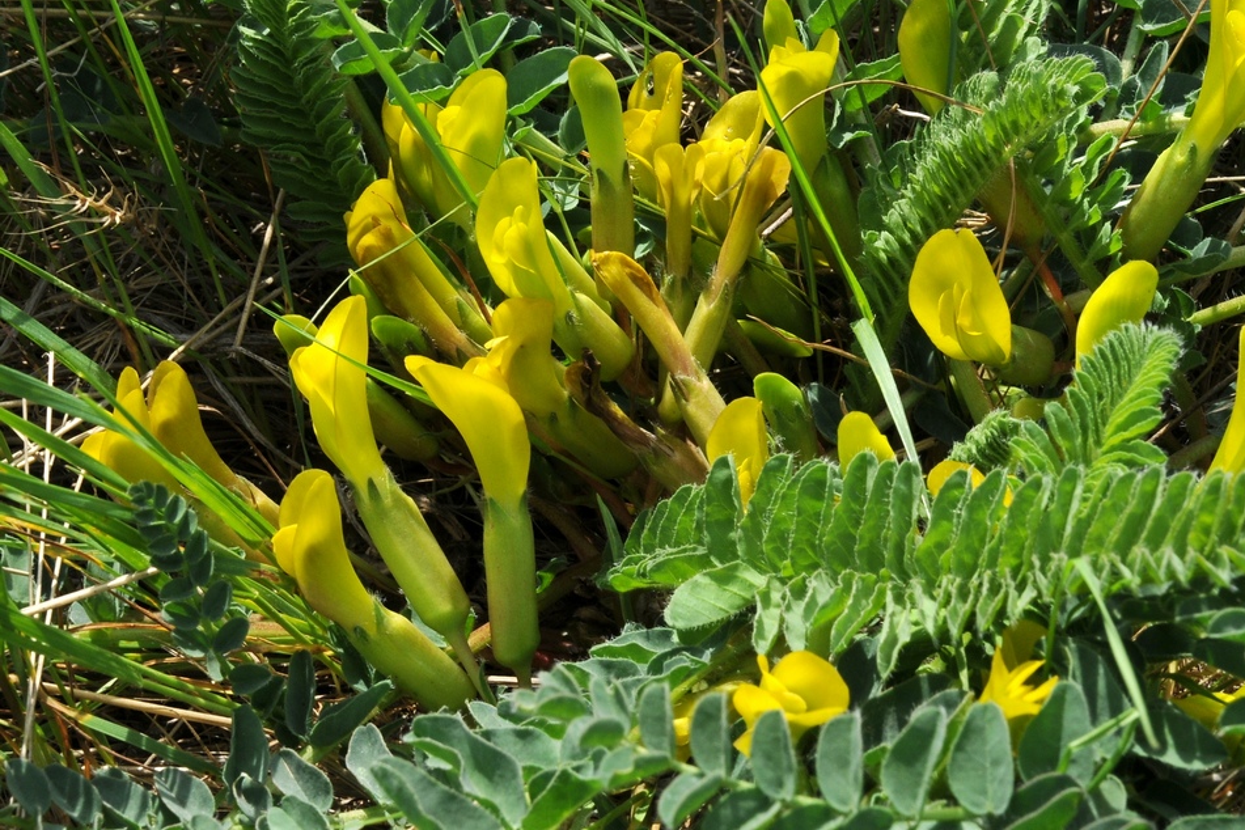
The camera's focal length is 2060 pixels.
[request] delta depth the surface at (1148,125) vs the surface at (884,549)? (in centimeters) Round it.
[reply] 4 centimetres
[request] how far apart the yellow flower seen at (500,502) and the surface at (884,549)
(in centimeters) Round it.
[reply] 4 centimetres
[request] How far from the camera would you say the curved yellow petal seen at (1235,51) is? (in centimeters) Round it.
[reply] 16 centimetres
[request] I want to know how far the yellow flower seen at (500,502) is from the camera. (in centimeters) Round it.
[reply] 16 centimetres
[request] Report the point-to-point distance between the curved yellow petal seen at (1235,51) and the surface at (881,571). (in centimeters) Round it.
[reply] 5 centimetres
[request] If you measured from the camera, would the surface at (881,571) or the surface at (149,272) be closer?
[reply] The surface at (881,571)
